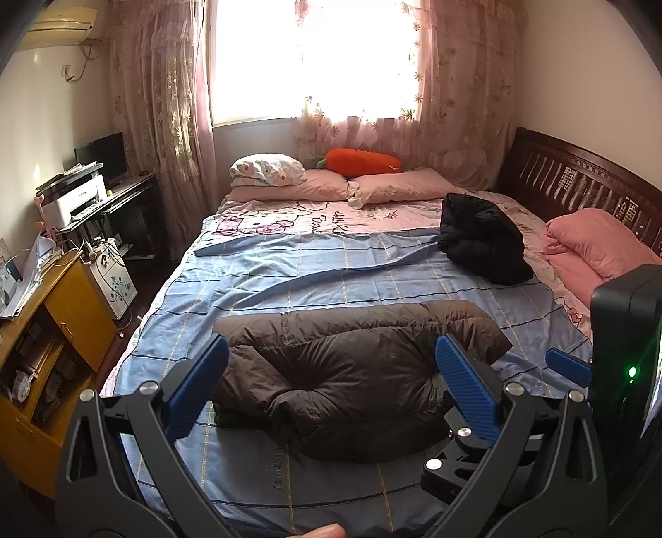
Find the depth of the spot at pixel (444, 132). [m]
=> about 1.46 m
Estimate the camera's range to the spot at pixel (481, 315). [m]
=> about 0.45 m
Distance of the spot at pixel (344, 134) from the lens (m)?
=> about 1.47 m
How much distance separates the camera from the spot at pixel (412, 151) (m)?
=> about 1.54 m
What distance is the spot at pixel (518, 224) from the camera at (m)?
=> about 1.11 m
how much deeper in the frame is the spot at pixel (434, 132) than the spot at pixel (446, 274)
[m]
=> about 0.68 m
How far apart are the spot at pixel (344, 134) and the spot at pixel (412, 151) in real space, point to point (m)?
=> about 0.47 m
